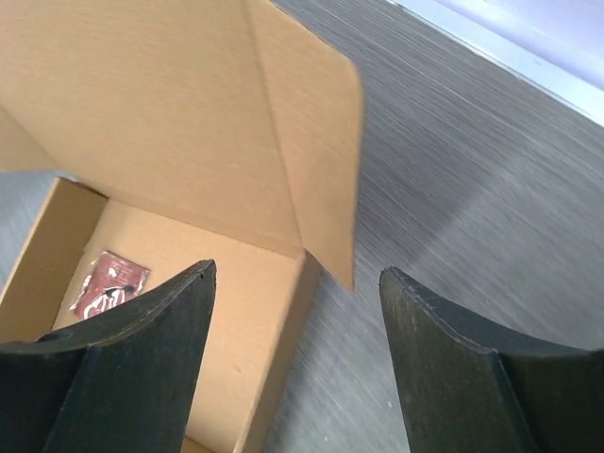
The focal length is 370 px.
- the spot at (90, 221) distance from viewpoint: 15.8 in.
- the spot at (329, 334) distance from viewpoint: 12.0 in.
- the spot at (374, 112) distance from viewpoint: 13.6 in.
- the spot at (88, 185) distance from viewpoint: 15.3 in.
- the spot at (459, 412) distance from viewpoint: 3.0 in.
